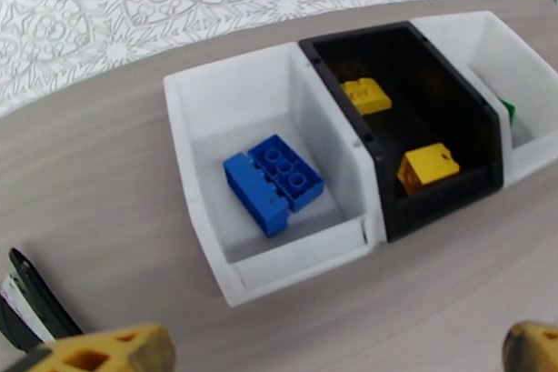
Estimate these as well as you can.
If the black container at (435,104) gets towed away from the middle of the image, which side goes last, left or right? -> left
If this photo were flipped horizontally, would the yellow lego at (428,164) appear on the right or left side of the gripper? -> left
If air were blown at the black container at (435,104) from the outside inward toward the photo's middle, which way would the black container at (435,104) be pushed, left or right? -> left
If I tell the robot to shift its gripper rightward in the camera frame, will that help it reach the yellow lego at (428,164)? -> yes
